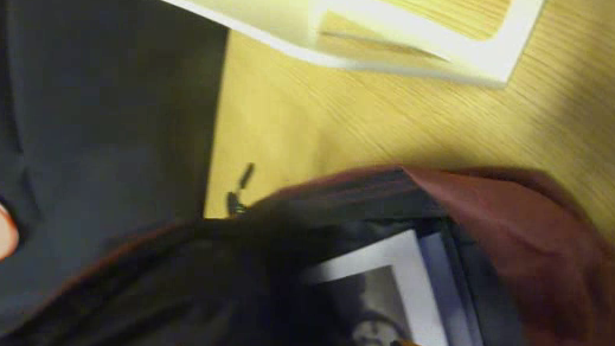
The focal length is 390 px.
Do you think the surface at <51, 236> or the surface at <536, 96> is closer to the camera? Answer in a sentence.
Depth-wise, of the surface at <51, 236> and the surface at <536, 96>, the nearer is the surface at <536, 96>.
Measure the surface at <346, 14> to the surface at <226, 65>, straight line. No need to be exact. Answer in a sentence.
The estimated distance from the surface at <226, 65> to the surface at <346, 14> is 283 mm.
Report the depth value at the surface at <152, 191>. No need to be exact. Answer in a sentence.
The estimated depth of the surface at <152, 191> from the camera is 601 mm.
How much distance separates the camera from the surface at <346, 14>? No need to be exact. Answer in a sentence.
The surface at <346, 14> has a depth from the camera of 289 mm.
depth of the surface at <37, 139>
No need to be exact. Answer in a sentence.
Looking through the camera, the surface at <37, 139> is about 402 mm away.
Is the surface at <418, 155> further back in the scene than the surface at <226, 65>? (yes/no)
No
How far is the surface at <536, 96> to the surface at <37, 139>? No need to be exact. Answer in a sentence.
A string stretched from the surface at <536, 96> to the surface at <37, 139> would measure 521 mm.
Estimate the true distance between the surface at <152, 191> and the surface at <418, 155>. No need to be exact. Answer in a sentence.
The distance of the surface at <152, 191> from the surface at <418, 155> is about 479 mm.
